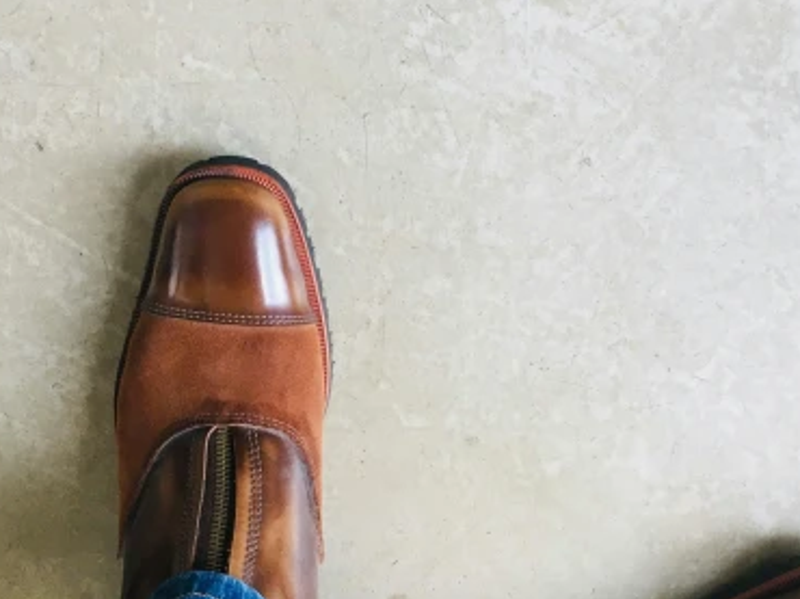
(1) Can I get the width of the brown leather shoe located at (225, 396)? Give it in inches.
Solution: 3.8in.
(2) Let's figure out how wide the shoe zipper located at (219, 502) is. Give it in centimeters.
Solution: 1.1cm.
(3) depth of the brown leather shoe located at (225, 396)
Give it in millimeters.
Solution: 711mm.
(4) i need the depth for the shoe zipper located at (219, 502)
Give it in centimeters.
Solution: 67.1cm.
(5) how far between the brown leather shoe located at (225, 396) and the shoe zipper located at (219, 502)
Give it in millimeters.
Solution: 59mm.
